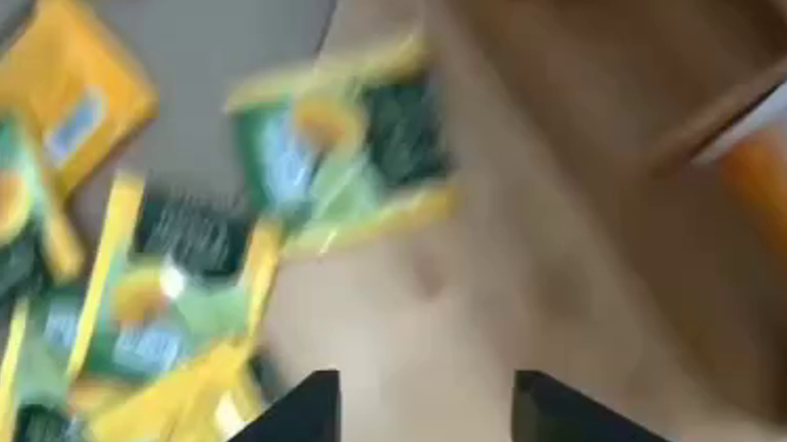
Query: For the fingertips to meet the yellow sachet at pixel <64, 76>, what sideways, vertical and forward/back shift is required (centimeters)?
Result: Left by 13.5cm, up by 4.1cm, forward by 19.0cm
